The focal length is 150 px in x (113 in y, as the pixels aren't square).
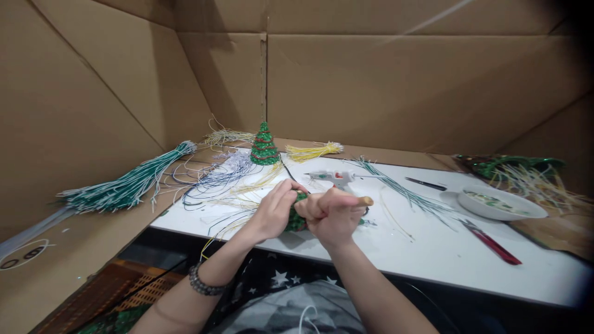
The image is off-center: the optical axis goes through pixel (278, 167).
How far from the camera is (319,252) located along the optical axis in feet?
0.791

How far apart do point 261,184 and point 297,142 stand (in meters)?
0.381

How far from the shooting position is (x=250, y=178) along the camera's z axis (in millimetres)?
410

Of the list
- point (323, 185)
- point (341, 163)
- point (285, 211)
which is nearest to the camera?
point (285, 211)

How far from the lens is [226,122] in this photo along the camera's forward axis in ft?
2.275

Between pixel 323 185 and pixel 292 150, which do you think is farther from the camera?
pixel 292 150

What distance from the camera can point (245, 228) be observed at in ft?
0.709

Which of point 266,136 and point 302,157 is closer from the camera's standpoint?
point 266,136

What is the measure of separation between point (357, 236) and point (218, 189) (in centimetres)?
32.6

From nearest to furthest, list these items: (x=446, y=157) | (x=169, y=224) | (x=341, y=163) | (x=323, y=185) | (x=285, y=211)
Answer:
(x=285, y=211) < (x=169, y=224) < (x=323, y=185) < (x=341, y=163) < (x=446, y=157)

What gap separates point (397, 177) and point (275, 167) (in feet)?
1.264

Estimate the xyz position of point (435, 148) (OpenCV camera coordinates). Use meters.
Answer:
(0.676, -0.108, 0.635)

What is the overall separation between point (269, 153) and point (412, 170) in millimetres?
494

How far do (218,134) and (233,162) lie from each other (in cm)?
28.6

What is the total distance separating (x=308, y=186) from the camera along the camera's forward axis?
1.315 feet

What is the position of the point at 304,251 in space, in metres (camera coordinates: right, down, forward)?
(0.043, 0.185, 0.243)

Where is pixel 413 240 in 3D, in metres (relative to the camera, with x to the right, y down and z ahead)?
(0.252, 0.182, 0.275)

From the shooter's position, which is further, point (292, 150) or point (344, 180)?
point (292, 150)

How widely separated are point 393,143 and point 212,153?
2.529 ft

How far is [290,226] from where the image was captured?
22.3 centimetres

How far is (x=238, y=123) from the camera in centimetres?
68.8

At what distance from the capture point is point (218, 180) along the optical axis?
388mm

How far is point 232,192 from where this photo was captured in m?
0.362
